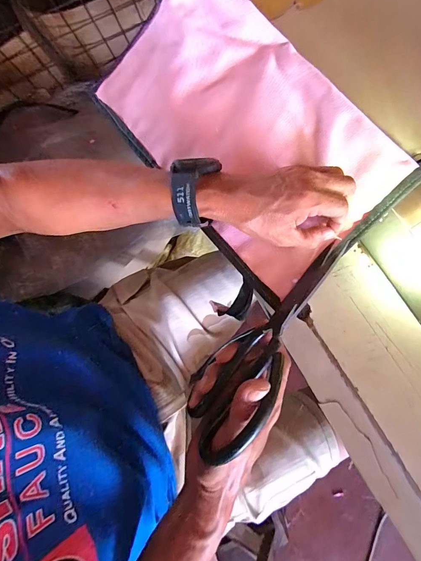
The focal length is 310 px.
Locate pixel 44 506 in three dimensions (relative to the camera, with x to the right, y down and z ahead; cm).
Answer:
(-11.4, 15.9, 27.3)

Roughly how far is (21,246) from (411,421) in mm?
840

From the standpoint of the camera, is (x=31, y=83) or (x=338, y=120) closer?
(x=338, y=120)

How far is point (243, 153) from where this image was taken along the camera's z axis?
0.33m

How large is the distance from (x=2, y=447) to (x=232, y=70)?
0.40 m

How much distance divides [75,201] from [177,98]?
161 millimetres

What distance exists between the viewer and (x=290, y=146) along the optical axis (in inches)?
12.42

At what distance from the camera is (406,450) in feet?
0.92

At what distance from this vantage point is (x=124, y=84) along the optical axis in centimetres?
38.0

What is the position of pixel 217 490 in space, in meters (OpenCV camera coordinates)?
(0.011, 0.161, 0.268)

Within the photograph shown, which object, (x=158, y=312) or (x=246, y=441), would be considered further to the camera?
(x=158, y=312)

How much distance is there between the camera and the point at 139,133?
36.2cm

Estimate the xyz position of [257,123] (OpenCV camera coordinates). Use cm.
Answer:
(5.4, -17.7, 31.7)

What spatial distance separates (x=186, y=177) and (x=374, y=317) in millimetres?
228

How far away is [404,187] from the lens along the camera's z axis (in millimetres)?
272

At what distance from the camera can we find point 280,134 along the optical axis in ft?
1.03

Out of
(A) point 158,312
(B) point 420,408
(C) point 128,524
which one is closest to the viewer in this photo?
(B) point 420,408

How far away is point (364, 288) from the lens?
0.30 meters

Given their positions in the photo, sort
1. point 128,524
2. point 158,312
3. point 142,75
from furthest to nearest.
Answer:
point 158,312 → point 142,75 → point 128,524

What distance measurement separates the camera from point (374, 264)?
0.30 metres

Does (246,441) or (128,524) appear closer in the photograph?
(246,441)

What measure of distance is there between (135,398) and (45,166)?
0.28 meters

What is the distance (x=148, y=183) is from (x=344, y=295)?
22.4 cm
